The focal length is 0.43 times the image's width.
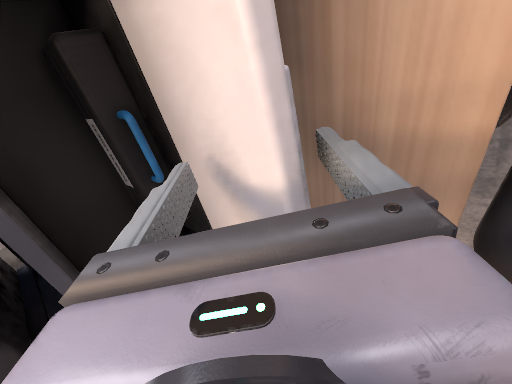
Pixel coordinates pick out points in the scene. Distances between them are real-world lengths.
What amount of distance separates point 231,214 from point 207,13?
0.544 ft

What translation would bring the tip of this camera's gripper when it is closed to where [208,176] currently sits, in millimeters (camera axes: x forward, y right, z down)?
(51, -46, 10)

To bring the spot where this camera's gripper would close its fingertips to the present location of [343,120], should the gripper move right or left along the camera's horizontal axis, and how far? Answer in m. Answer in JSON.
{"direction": "right", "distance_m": 0.095}

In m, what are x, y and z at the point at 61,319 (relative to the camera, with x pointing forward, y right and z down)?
(0.061, -0.051, 0.034)

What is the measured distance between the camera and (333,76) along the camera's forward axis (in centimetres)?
23.0

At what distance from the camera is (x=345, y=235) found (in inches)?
2.45

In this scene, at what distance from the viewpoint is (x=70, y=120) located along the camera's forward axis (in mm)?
317

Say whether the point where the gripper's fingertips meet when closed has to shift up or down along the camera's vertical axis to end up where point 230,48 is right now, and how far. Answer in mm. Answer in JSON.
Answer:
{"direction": "up", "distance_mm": 41}

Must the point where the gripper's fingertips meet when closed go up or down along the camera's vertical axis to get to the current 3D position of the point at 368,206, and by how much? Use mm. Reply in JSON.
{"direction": "down", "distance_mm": 30}

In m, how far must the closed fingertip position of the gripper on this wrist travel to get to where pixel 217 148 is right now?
0.029

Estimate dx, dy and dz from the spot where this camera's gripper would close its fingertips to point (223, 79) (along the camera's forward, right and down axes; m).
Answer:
(-0.059, -0.015, -0.035)

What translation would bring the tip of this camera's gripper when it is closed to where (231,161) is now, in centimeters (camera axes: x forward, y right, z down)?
(-1.4, -1.6, 0.3)

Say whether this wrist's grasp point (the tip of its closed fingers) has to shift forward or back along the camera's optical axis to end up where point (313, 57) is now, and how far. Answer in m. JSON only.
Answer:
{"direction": "forward", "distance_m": 0.048}

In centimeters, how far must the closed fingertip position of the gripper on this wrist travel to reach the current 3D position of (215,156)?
3.2

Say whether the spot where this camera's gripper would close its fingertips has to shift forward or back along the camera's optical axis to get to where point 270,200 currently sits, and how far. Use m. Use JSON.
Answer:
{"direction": "back", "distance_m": 0.034}

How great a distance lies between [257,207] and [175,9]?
0.426 ft

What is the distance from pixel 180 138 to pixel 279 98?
167 mm

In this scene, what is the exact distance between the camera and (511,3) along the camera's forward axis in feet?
0.466

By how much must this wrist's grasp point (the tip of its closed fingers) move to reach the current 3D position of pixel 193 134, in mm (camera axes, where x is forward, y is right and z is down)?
(25, -54, -26)

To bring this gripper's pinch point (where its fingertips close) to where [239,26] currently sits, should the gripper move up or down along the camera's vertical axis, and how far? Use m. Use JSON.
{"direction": "up", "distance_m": 0.043}
